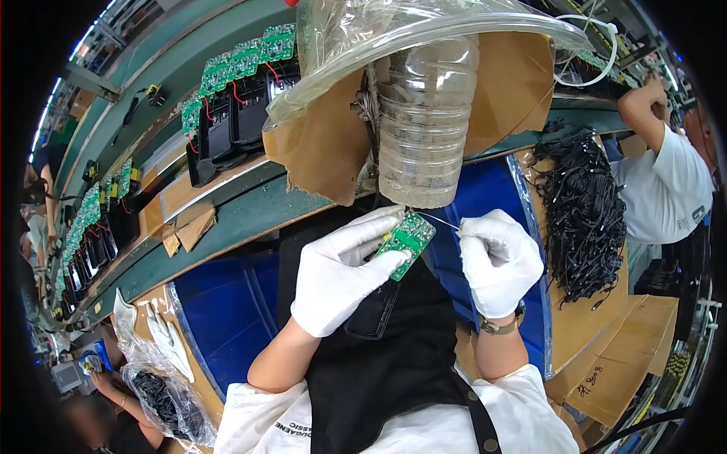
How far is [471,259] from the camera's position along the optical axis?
179 millimetres

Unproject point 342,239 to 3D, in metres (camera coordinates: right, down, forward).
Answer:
(-0.029, -0.003, 0.203)

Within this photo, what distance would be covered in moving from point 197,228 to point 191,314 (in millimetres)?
196

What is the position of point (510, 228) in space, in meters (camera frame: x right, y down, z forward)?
(0.109, -0.011, 0.162)

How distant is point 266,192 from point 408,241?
0.663ft

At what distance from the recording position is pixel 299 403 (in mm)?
237

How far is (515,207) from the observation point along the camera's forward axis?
354mm

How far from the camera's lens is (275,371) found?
10.02 inches

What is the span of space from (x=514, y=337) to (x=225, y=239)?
1.395ft

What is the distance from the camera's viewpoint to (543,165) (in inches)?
13.15

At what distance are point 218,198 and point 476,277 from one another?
33.5cm

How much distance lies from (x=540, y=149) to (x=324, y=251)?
0.402 meters

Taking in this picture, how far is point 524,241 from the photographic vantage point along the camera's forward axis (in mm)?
160

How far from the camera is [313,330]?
7.86 inches

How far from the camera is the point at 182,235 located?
27.0cm

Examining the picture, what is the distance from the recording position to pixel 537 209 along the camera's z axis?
327 mm

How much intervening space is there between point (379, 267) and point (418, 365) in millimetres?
215

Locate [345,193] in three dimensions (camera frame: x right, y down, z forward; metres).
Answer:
(-0.035, -0.059, 0.274)
